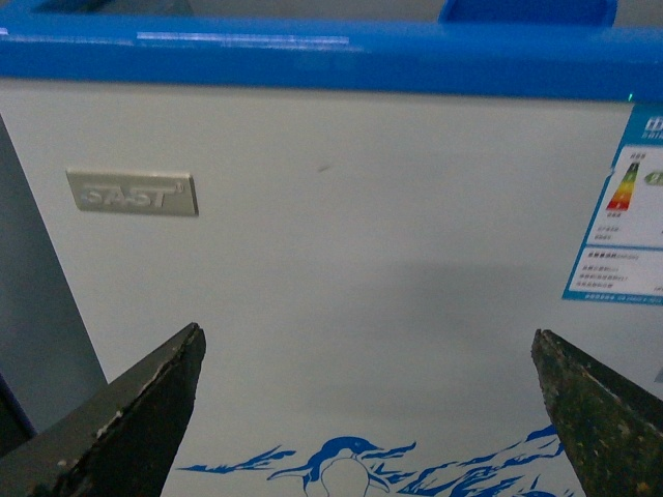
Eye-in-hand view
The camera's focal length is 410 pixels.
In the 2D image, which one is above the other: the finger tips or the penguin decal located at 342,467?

The finger tips.

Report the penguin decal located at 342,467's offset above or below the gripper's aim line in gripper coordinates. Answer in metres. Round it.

0.26 m down.

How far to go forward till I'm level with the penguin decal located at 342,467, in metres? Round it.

Roughly 0.13 m.

